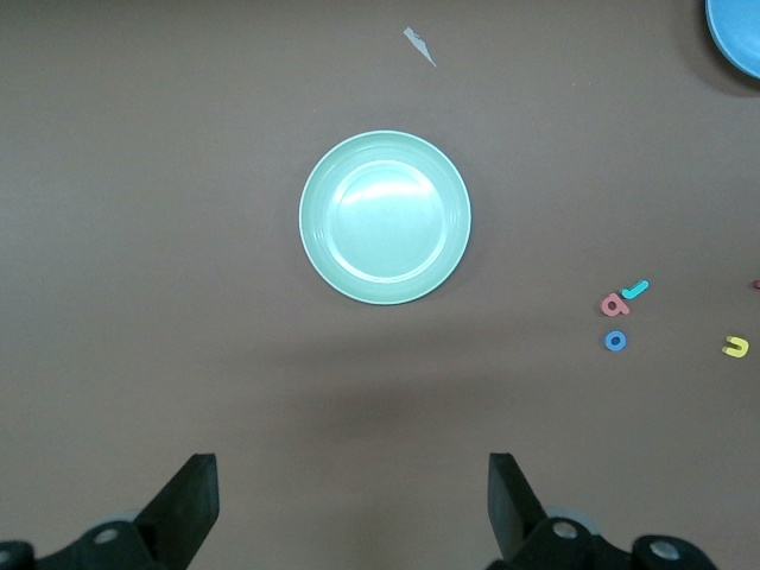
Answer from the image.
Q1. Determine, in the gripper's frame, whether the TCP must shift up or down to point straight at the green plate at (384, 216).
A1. up

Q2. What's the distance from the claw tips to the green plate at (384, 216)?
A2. 41.1cm

